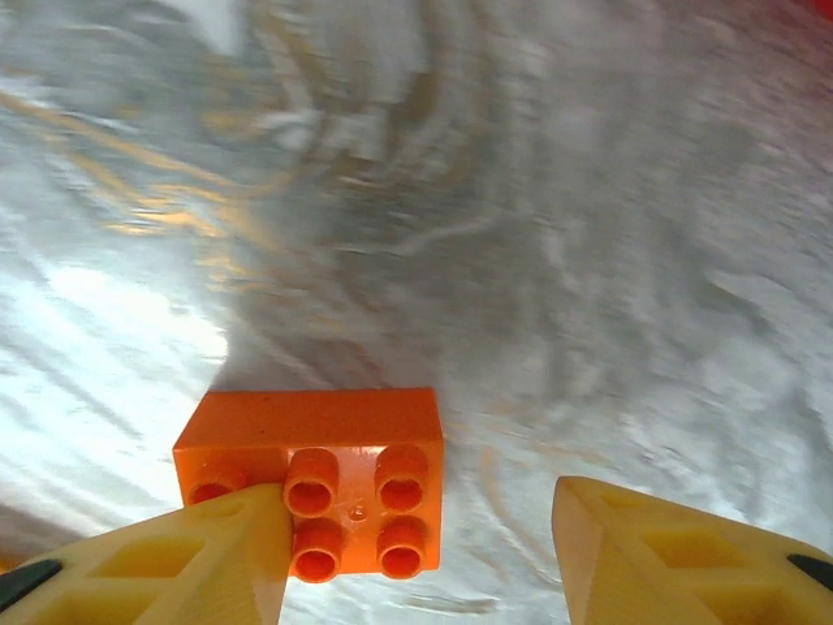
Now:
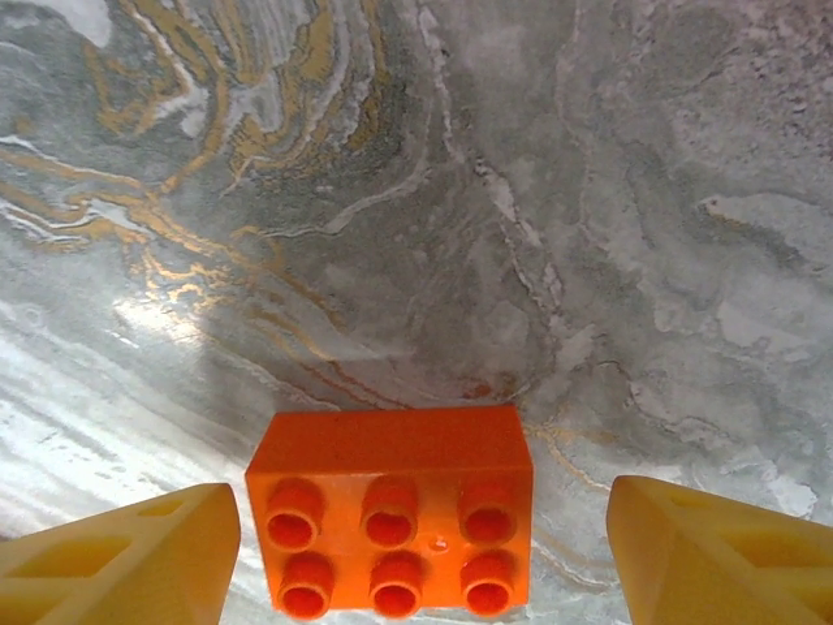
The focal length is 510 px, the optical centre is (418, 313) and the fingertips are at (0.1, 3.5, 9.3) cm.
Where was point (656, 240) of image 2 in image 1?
[667, 299]
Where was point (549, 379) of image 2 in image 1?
[559, 404]
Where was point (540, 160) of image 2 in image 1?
[590, 222]
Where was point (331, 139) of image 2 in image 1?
[421, 175]
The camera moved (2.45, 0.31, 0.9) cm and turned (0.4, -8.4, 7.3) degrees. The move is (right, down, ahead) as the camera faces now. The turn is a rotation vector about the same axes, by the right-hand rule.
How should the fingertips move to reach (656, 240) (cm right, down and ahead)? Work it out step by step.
Match in image 1: (667, 299)
Lens distortion: small
With the camera's turn undone = (667, 299) rotated by (-0.4, 8.4, -7.3) degrees = (763, 262)
Parallax in x = 763 − 656 = 107 px
Pixels from centre = 763 − 418 = 345 px
Depth = (focal length × move right − pixels from centre × move ahead) / parallax = (510 × 2.45 − 345 × 0.9) / 107 = (1249.5 − 310.5) / 107 = 939 / 107 = 8.8 cm
Right of the camera = (x − centre x) × depth / focal length = (656 − 418) × 8.8 / 510 = 4.1 cm
Down from the camera = (y − centre y) × depth / focal length = (240 − 313) × 8.8 / 510 = -1.3 cm
Offset = (right, down, depth) − fingertips = (4.1, -1.3, 8.8) − (0.1, 3.5, 9.3) = (4.0, -4.8, -0.5) cm
Is that point where the fingertips would close? no
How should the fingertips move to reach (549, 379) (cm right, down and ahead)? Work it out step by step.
Match in image 1: (559, 404)
Lens distortion: small
With the camera's turn undone = (559, 404) rotated by (-0.4, 8.4, -7.3) degrees = (655, 388)
Parallax in x = 655 − 549 = 106 px
Pixels from centre = 655 − 418 = 237 px
Depth = (focal length × move right − pixels from centre × move ahead) / parallax = (510 × 2.45 − 237 × 0.9) / 106 = (1249.5 − 213.3) / 106 = 1036.2 / 106 = 9.8 cm
Right of the camera = (x − centre x) × depth / focal length = (549 − 418) × 9.8 / 510 = 2.5 cm
Down from the camera = (y − centre y) × depth / focal length = (379 − 313) × 9.8 / 510 = 1.3 cm
Offset = (right, down, depth) − fingertips = (2.5, 1.3, 9.8) − (0.1, 3.5, 9.3) = (2.4, -2.2, 0.5) cm
Is that point where the fingertips would close? maybe
